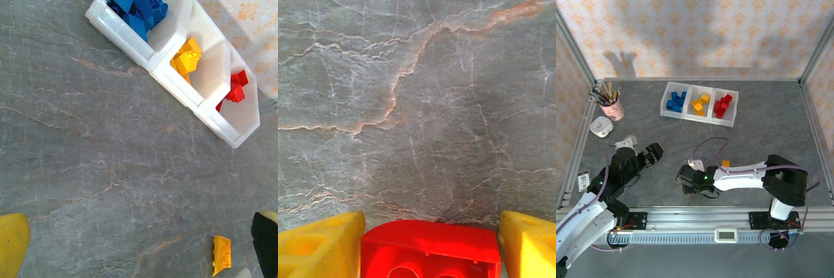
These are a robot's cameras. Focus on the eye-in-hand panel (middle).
Measure the surface at (313,241) to the red lego located at (431,250), straight line. I need it in inches. Answer: 1.5
Is the separation between the surface at (529,18) and the camera under 1 inch? Answer: Nope.
Of the surface at (384,22) and the red lego located at (431,250), which sits deeper in the scene? Answer: surface at (384,22)
How far away does the surface at (461,97) sit from the point where this was shot (inches)? Answer: 3.5
Give an estimate of the distance between the surface at (318,239) and the surface at (461,97). I need it in inches. Answer: 2.8
Given 7 inches, is the surface at (451,102) nearer the camera than that? Answer: Yep.
Tell me if the surface at (318,239) is beyond 2 inches from the camera. Answer: Yep.
How far off is the surface at (313,241) from whoever took this picture (inches)? Answer: 2.9
